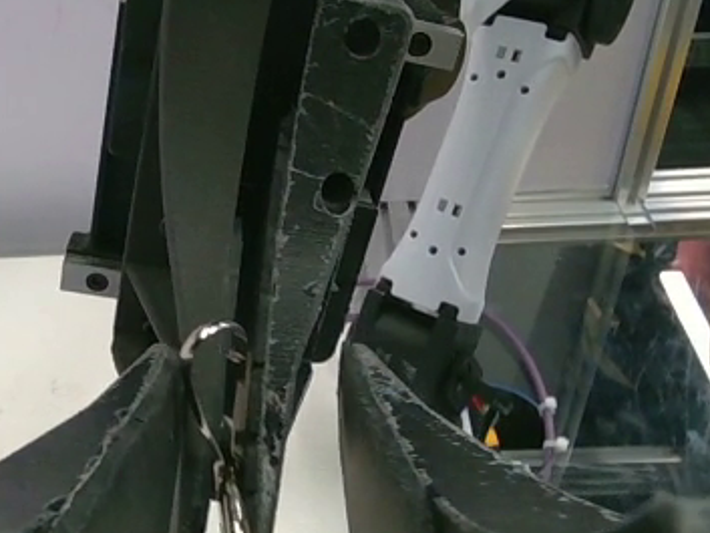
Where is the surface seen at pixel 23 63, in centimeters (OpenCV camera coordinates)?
(-31.4, -19.3, 71.4)

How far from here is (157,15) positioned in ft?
0.551

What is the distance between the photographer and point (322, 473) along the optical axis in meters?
0.600

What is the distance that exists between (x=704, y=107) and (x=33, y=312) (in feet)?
7.164

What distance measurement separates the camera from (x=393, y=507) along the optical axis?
87 millimetres

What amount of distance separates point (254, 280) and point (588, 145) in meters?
0.724

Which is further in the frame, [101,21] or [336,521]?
[101,21]

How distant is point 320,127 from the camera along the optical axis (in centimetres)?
16.7

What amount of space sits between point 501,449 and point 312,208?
0.503 metres

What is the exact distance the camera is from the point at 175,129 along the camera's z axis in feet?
0.524

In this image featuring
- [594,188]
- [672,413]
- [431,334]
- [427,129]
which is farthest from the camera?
[594,188]

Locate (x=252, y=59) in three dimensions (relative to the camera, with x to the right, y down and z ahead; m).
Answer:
(-0.021, -0.043, 0.162)

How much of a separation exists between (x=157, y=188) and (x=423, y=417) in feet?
0.331

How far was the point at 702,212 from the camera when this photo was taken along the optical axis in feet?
2.762

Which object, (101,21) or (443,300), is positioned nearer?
(443,300)

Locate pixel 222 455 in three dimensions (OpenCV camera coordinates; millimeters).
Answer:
(-25, 36, 147)

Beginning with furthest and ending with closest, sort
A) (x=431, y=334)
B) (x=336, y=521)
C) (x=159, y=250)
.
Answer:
(x=336, y=521)
(x=431, y=334)
(x=159, y=250)

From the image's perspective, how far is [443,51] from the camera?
0.191 m

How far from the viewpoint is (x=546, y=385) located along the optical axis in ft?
2.218

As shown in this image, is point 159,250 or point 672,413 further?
point 672,413

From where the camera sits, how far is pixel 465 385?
0.528 metres

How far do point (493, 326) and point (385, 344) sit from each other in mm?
219

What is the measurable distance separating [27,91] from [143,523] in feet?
2.394
